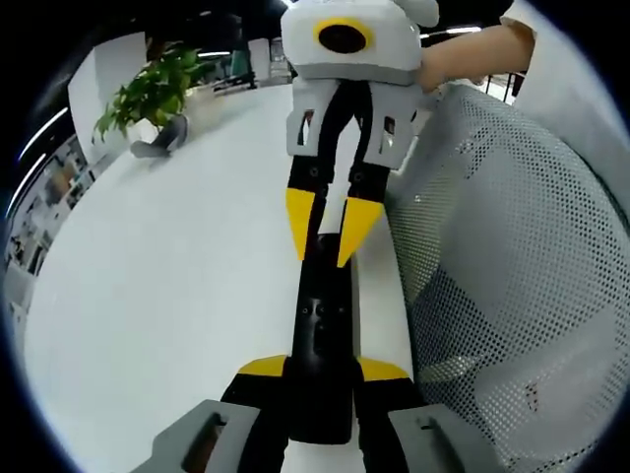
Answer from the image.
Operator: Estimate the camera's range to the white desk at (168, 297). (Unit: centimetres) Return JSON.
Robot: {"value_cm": 14.9}
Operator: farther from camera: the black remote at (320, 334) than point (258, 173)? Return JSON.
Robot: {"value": false}
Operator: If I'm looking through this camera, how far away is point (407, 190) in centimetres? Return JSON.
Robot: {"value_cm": 20.7}
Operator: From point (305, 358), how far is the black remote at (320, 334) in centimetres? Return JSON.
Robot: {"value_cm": 1.8}
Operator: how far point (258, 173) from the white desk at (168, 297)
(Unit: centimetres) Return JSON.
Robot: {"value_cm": 19.4}
